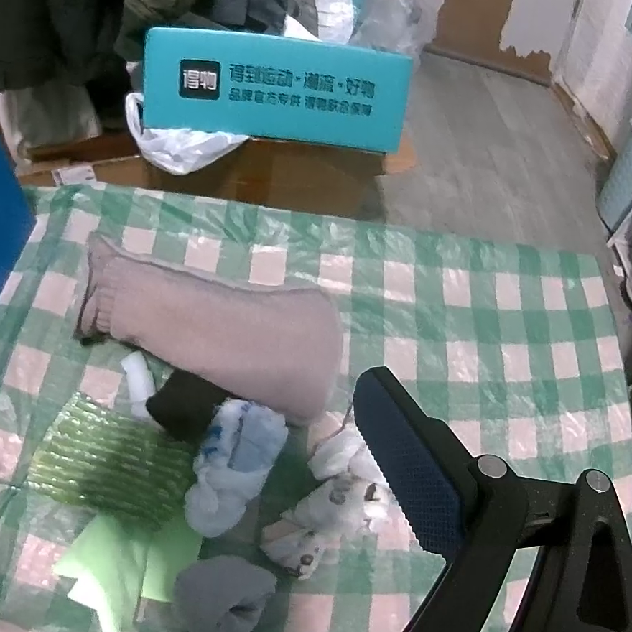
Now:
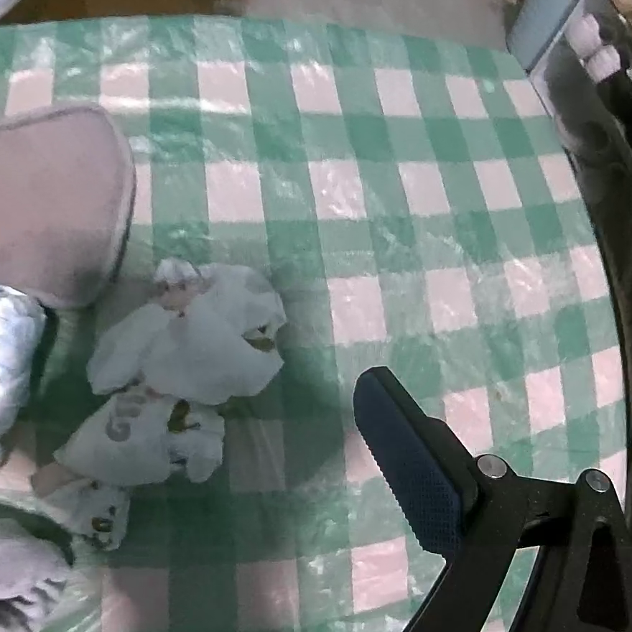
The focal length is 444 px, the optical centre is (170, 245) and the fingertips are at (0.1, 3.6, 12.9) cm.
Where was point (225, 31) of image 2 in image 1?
[404, 240]
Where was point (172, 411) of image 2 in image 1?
[366, 490]
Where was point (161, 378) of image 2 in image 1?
[361, 470]
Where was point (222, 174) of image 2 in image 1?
[394, 346]
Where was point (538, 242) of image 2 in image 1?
[586, 401]
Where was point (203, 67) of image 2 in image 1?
[388, 265]
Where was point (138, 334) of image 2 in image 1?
[346, 444]
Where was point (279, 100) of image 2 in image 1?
[433, 296]
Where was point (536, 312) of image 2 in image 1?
[577, 449]
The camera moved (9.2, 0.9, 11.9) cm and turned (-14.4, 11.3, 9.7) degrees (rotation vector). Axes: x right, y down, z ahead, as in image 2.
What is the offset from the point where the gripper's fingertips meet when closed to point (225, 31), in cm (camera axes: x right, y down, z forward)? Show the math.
Match in image 1: (404, 240)
Lens distortion: too large to triangulate
Depth by eye ≈ 26.1 cm
Right of the camera ≈ 3.5 cm
Down from the camera ≈ -13.8 cm
From the fingertips = (right, down, depth) - fingertips = (3.5, -13.8, 26.1) - (0.1, 3.6, 12.9) = (3.4, -17.4, 13.2) cm
If I closed now, would that point be between the fingertips? no
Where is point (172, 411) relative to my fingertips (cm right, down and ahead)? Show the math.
Match in image 1: (366, 490)
Lens distortion: too large to triangulate
Depth by eye ≈ 15.9 cm
Right of the camera ≈ 0.1 cm
Down from the camera ≈ 6.3 cm
From the fingertips = (right, down, depth) - fingertips = (0.1, 6.3, 15.9) - (0.1, 3.6, 12.9) = (0.0, 2.7, 3.0) cm
If I closed now, would that point be between the fingertips? no
